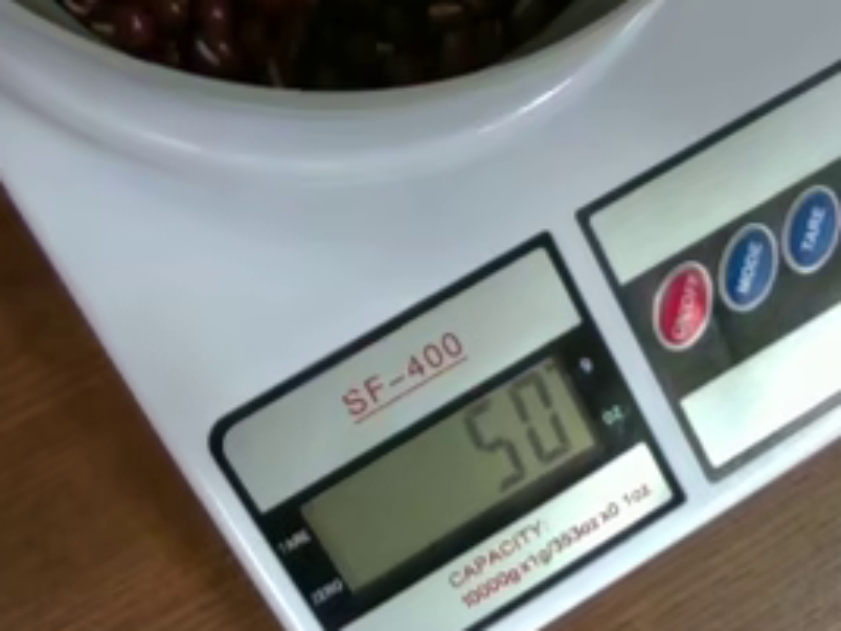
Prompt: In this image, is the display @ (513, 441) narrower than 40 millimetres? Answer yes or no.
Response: Yes

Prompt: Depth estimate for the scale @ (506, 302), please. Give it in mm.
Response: 176 millimetres

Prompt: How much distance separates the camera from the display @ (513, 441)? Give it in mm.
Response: 180 millimetres

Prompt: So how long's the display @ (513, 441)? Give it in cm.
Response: 5.1 centimetres

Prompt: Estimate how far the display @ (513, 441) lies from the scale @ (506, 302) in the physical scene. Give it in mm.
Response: 24 millimetres

